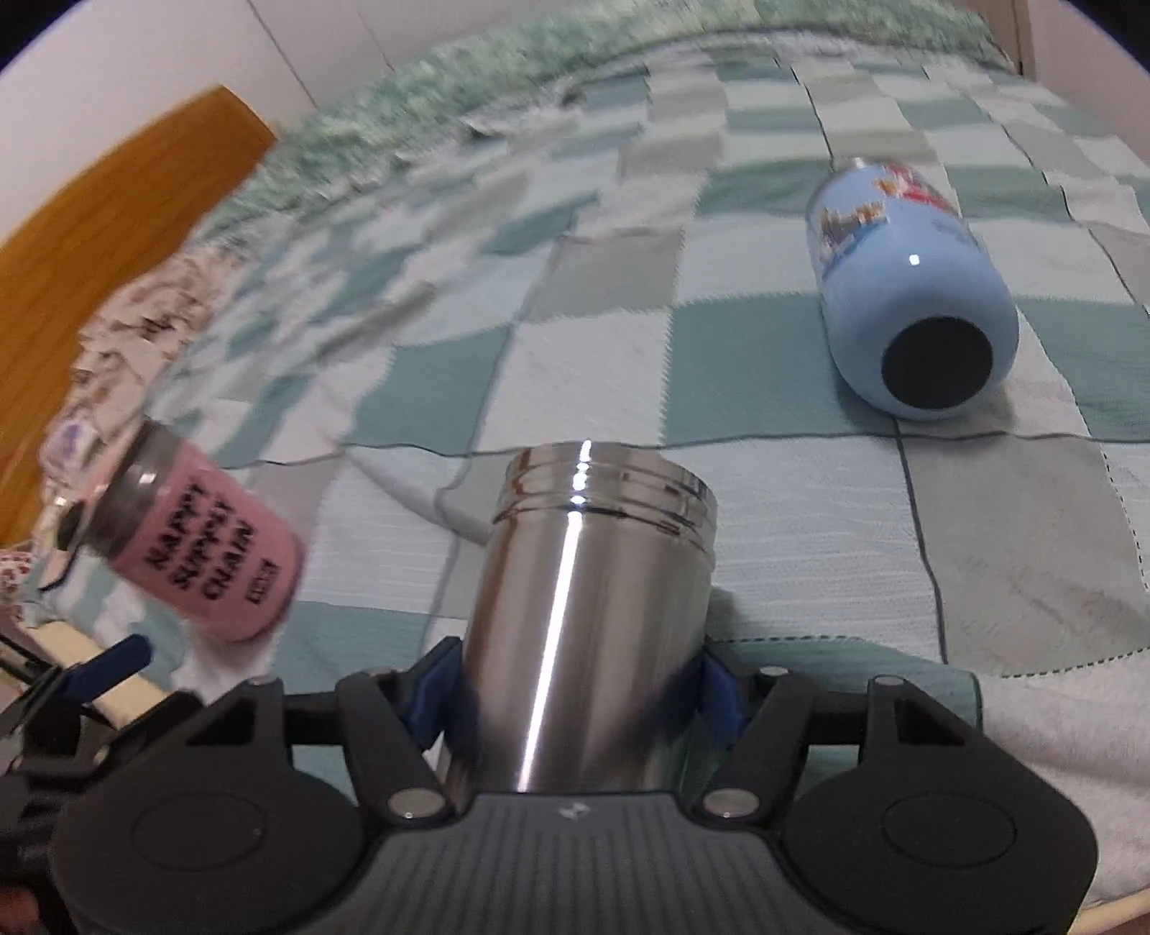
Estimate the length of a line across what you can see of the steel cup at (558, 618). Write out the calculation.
Physical span ≈ 5.2 cm
Edges: (474, 605), (704, 641)
Span in the image = sqrt((704 - 474)^2 + (641 - 605)^2) = 233 px
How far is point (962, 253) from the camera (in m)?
0.13
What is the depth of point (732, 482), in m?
0.20
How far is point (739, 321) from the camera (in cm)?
25.6
